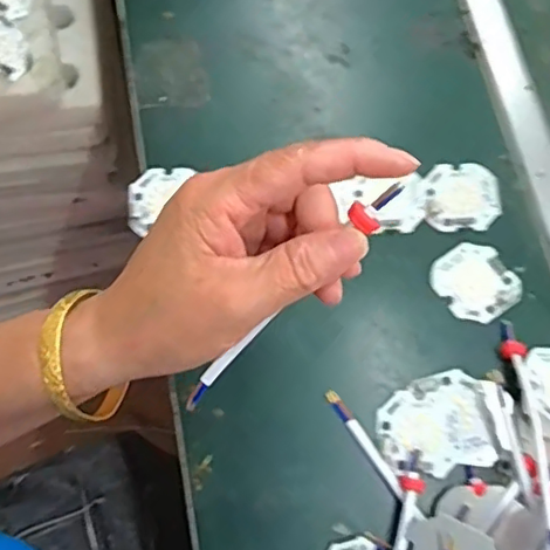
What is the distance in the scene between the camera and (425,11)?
498 mm

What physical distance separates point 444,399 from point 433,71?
230 mm

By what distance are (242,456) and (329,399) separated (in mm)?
61

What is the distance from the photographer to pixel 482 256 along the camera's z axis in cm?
44.0

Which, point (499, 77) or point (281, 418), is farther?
point (499, 77)

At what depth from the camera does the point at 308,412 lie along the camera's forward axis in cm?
40.7

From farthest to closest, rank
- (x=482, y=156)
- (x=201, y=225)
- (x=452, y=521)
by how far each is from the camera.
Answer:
1. (x=482, y=156)
2. (x=452, y=521)
3. (x=201, y=225)

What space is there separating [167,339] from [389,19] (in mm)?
338

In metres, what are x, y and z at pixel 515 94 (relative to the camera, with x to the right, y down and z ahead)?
(0.168, -0.127, 0.479)

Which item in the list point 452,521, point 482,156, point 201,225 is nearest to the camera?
point 201,225

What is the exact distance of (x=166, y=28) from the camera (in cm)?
47.9

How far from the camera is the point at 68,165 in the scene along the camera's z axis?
629 millimetres

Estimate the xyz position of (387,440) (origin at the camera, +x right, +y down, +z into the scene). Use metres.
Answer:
(0.065, 0.095, 0.401)

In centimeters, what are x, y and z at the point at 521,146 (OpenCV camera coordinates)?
(16.7, -8.7, 46.6)

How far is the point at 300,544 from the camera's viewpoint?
0.387m

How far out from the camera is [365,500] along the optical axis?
1.281 ft

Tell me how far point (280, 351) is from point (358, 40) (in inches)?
9.28

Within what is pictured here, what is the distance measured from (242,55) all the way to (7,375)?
29.3 cm

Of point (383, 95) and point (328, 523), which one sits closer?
point (328, 523)

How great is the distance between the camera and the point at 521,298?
1.424ft

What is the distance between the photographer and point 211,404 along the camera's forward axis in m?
0.408

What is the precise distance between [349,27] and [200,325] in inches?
12.54

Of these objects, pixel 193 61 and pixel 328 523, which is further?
pixel 193 61
